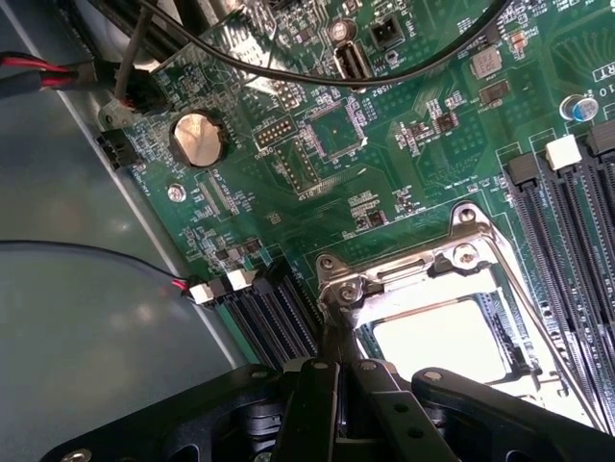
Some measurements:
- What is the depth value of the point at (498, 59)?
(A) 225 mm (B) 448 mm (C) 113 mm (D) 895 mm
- C
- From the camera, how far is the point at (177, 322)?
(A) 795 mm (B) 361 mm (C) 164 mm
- C
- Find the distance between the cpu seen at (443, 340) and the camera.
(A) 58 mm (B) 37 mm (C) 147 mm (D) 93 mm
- C
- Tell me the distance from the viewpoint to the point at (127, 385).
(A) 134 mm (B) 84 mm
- A
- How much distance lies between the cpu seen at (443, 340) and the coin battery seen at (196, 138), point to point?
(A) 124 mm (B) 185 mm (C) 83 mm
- A
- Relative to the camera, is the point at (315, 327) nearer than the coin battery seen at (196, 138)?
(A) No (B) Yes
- A
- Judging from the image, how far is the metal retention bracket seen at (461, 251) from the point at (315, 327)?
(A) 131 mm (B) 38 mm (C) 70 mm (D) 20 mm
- C
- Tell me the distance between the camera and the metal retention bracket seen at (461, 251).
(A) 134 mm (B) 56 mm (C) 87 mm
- A
